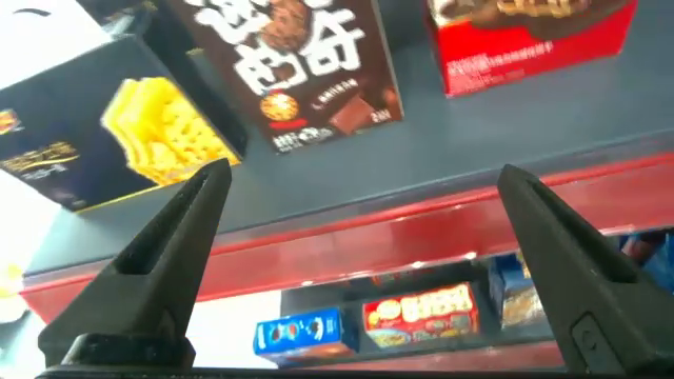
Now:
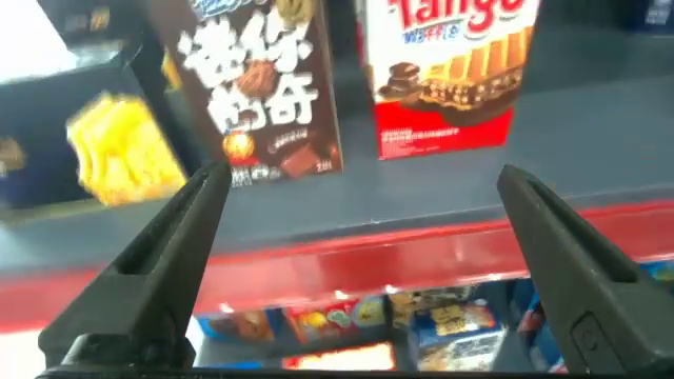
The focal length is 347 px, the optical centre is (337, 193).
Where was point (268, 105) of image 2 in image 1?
[304, 54]
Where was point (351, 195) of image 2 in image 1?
[415, 148]
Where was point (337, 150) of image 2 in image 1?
[394, 94]
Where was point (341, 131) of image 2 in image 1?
[397, 69]
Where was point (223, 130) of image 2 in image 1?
[259, 91]
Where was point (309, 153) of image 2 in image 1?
[360, 103]
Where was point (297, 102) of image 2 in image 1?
[339, 45]
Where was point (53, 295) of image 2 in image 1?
hidden
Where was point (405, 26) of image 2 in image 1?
out of view
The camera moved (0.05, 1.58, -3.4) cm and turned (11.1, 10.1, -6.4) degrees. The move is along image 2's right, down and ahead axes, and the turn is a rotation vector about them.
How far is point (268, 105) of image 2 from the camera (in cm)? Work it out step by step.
Match in image 1: (304, 54)
Lens distortion: small
Without the rotation = (304, 54) rotated by (-11.1, -10.1, 6.4) degrees = (256, 118)
Shift in y = 118 - 105 = 13 px
Pixels from centre = 118 - 193 = -75 px
Depth = (focal length * move down - pixels from centre * move ahead) / shift = (347 * 1.58 - (-75) * (-3.4)) / 13 = (548.26 - 255) / 13 = 293.26 / 13 = 22.6 cm
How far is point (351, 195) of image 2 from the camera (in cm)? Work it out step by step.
Match in image 1: (415, 148)
Lens distortion: small
Without the rotation = (415, 148) rotated by (-11.1, -10.1, 6.4) degrees = (353, 221)
Shift in y = 221 - 195 = 26 px
Pixels from centre = 221 - 193 = 28 px
Depth = (focal length * move down - pixels from centre * move ahead) / shift = (347 * 1.58 - 28 * (-3.4)) / 26 = (548.26 - (-95.2)) / 26 = 643.46 / 26 = 24.7 cm
